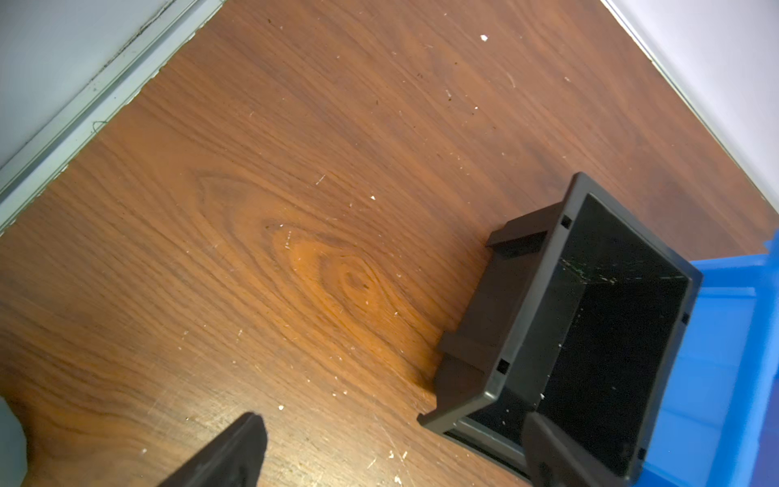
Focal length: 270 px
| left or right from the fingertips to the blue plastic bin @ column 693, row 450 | Right. |
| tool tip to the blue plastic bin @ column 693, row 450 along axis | 3.0 centimetres. |
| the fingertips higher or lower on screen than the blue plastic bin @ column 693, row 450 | Higher. |
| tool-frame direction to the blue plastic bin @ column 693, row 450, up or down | Down. |
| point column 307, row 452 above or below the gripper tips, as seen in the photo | Below. |
